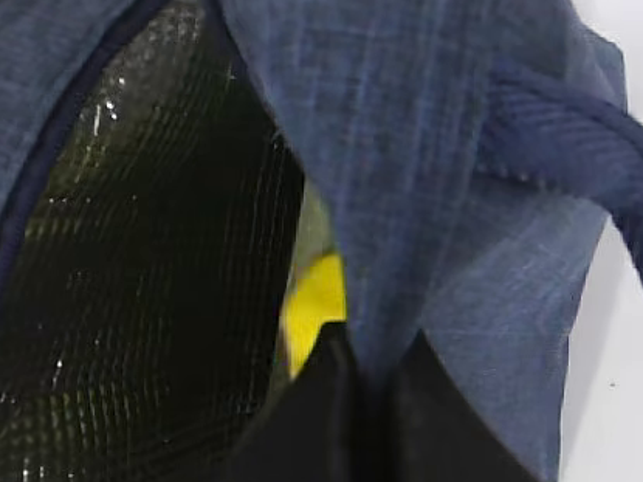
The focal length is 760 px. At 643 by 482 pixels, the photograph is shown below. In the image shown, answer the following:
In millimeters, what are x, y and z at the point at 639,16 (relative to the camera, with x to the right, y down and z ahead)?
(123, -87, 285)

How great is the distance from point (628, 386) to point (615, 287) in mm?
38

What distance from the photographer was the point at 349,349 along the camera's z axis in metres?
0.11

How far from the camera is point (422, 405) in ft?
0.30

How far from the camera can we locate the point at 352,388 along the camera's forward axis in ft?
0.32

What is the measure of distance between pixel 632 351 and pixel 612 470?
0.153ft

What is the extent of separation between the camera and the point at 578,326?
29.6cm

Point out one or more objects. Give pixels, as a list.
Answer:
- yellow lemon (313,304)

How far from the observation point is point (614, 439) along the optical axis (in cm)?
29.1

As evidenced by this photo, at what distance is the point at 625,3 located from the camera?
0.29 meters

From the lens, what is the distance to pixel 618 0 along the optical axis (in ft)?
0.95

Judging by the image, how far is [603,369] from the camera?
0.959 ft

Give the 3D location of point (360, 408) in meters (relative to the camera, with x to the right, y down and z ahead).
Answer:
(0.005, 0.022, 0.099)
